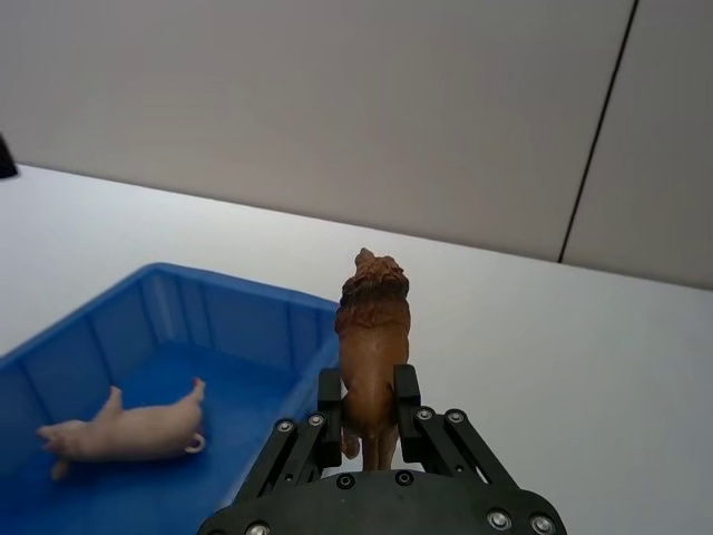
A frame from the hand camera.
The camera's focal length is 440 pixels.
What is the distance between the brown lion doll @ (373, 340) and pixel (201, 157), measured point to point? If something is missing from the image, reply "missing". about 52.0 centimetres
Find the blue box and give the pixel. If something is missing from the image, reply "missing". (179, 323)
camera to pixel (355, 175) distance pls about 53.7 centimetres
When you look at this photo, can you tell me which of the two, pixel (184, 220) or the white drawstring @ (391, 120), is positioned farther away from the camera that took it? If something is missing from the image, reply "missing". missing
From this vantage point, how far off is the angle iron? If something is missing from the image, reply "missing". missing
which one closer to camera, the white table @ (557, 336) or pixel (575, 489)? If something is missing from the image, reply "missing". pixel (575, 489)
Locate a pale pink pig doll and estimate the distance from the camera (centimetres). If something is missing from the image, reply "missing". (124, 430), 25.6 centimetres
